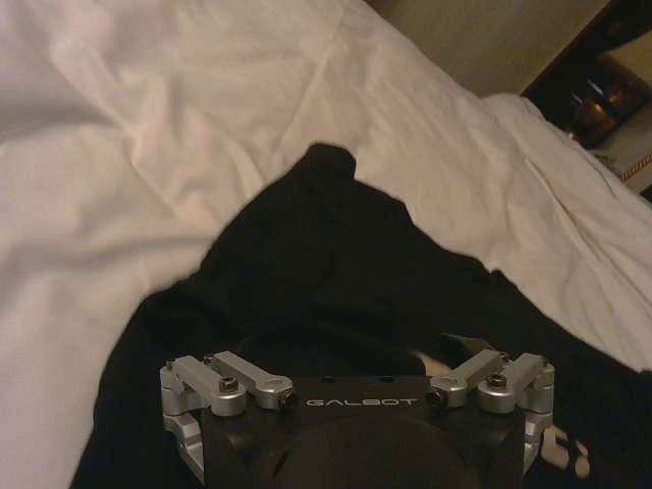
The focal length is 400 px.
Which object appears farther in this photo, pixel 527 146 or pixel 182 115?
pixel 527 146

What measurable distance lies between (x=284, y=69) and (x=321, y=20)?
33.9 cm

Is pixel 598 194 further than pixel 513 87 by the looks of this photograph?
No

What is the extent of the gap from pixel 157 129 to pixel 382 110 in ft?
1.39

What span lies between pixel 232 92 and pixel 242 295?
236 millimetres

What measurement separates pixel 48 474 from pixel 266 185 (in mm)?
216

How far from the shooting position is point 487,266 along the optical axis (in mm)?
502

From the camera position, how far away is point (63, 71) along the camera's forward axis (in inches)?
10.69

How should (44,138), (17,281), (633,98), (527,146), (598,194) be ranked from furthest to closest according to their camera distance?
(633,98) > (527,146) > (598,194) > (44,138) > (17,281)

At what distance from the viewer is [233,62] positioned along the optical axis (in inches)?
16.76

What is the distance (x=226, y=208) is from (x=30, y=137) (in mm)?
115

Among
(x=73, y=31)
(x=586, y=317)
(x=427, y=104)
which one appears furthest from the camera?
(x=427, y=104)

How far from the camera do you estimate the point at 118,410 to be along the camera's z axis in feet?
0.54

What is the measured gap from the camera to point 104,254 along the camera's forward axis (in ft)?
0.66

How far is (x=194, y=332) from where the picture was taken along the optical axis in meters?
0.21

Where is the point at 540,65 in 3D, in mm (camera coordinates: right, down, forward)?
(1673, -1462, 3146)

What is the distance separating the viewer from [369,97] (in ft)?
2.08

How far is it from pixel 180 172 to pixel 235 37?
292mm

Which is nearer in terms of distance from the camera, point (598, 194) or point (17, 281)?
point (17, 281)

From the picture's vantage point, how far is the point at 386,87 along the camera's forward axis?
0.73 m

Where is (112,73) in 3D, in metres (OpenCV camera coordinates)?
(-0.161, -0.132, 0.297)

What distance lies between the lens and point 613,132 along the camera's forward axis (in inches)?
90.40

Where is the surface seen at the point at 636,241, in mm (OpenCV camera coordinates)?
(618, -18, 801)
